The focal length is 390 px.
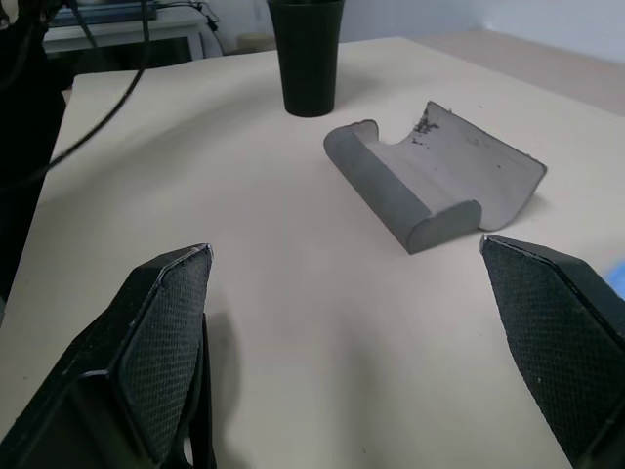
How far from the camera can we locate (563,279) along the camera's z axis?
0.071 metres

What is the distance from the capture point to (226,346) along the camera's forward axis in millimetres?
206

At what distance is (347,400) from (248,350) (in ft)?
0.190

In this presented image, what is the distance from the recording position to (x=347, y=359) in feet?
0.637

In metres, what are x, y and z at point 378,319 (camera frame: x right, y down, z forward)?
(0.039, 0.047, 0.213)

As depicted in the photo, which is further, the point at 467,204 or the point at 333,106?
the point at 333,106

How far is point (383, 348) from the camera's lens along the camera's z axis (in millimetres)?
198

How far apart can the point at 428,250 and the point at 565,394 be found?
0.190 m

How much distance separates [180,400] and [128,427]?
0.015m

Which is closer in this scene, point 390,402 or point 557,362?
point 557,362

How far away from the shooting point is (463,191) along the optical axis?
30.5 cm

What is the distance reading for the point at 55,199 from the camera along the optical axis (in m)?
0.332

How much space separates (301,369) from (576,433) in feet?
0.459

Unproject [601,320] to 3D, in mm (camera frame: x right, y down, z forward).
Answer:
(47, 14, 61)

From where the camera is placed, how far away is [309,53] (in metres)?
0.404

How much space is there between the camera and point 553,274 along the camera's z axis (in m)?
0.073

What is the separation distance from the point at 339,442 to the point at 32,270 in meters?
0.240

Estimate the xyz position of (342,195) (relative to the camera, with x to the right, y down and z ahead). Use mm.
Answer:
(28, -31, 314)

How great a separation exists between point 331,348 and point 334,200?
0.139m

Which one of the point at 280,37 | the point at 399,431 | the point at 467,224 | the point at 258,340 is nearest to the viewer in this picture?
the point at 399,431

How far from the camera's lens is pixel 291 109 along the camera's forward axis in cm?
45.3

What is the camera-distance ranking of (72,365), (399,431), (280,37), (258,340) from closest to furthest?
1. (72,365)
2. (399,431)
3. (258,340)
4. (280,37)

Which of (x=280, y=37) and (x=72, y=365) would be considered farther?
(x=280, y=37)
